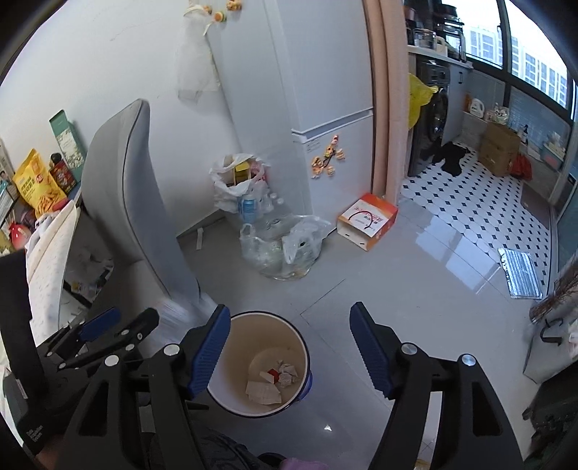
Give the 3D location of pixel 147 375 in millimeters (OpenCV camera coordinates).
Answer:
(-51, 46, 59)

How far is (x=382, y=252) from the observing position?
1.035 metres

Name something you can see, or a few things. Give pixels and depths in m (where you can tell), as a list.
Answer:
- bin (258, 361): 0.628 m
- silver foil sheet (520, 272)

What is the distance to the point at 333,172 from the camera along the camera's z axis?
890 mm

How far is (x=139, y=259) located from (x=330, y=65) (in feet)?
3.096

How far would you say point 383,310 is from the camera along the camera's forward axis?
84.8cm

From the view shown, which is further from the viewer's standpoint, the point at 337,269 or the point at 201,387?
the point at 337,269

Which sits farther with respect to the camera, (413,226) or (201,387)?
(413,226)

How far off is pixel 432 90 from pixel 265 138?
959mm

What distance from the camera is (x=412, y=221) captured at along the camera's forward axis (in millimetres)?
1124

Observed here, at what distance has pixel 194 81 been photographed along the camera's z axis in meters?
0.745

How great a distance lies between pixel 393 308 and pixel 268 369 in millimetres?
571

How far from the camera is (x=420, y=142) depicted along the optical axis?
3.743 ft

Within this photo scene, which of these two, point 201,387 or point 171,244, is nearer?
point 201,387

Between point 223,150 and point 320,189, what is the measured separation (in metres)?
0.613

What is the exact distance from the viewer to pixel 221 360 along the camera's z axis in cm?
49.7

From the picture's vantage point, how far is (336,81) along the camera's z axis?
0.628 meters

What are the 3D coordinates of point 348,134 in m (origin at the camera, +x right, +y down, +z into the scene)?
(0.249, -0.474, 0.820)
